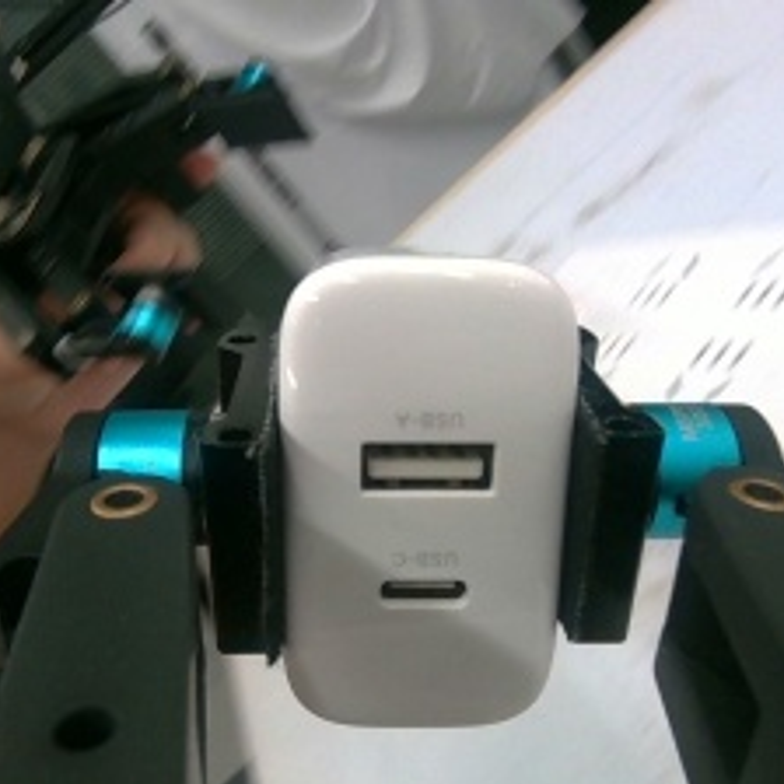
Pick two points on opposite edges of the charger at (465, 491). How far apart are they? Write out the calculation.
Real size ≈ 3.1 cm
Opposite edges: (285, 491), (565, 491)
Size in the image = 565 - 285 = 280 px
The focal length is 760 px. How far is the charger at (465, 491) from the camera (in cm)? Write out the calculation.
Distance = focal length × real size / size in the image = 760 × 3.1 / 280 = 8.4 cm
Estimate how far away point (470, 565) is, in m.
0.084
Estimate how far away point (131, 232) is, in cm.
27.6
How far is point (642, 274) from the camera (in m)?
0.273
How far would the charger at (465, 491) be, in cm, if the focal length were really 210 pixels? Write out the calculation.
Distance = focal length × real size / size in the image = 210 × 3.1 / 280 = 2.3 cm
